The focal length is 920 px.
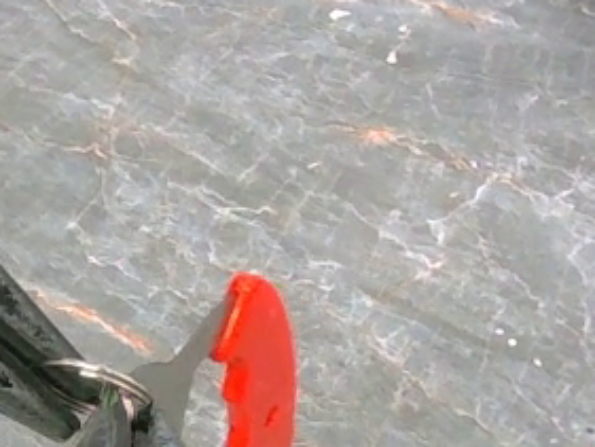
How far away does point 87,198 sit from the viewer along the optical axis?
47.9 cm

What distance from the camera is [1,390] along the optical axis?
14.2cm

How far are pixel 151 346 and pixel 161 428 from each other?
29.9 centimetres

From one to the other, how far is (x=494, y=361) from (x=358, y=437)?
0.227ft

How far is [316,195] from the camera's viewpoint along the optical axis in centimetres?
47.3

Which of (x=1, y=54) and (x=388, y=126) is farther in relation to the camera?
(x=1, y=54)

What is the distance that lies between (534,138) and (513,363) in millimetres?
129

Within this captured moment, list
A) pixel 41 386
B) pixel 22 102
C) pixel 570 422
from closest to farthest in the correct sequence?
pixel 41 386 < pixel 570 422 < pixel 22 102

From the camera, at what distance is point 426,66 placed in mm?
523

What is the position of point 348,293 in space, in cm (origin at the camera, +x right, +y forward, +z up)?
(2.2, 43.7, -3.3)

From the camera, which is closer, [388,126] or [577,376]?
[577,376]

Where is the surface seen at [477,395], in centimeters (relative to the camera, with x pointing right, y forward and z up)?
(7.5, 40.4, -7.4)

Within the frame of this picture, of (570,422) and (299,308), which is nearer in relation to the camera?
(570,422)

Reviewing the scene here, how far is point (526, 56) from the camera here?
1.722ft

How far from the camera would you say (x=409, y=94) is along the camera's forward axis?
0.512 metres

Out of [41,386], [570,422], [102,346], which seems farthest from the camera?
[102,346]

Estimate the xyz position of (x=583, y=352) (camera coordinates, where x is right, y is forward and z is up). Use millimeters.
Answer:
(121, 415, -57)

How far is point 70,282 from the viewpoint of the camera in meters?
0.446

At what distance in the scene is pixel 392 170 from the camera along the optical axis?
0.481 meters

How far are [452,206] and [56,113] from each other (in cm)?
22.4

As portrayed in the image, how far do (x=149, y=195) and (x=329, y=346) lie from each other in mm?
129

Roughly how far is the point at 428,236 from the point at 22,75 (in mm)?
258

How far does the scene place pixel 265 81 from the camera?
524mm
